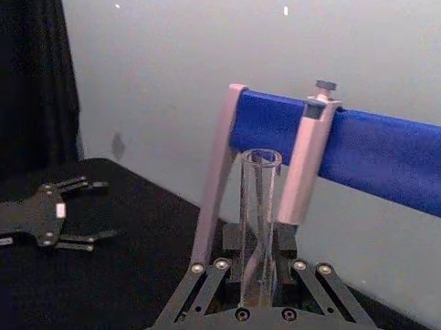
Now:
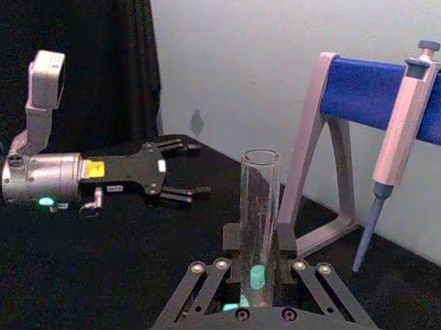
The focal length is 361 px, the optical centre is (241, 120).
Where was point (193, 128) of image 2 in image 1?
[114, 151]
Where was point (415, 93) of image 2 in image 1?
[314, 132]
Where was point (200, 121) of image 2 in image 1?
[121, 145]
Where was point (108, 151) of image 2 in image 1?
[15, 183]
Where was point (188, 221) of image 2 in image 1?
[99, 261]
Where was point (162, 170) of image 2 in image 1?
[61, 215]
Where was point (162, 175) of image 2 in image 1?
[60, 222]
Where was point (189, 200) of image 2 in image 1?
[90, 248]
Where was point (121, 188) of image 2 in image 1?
[11, 240]
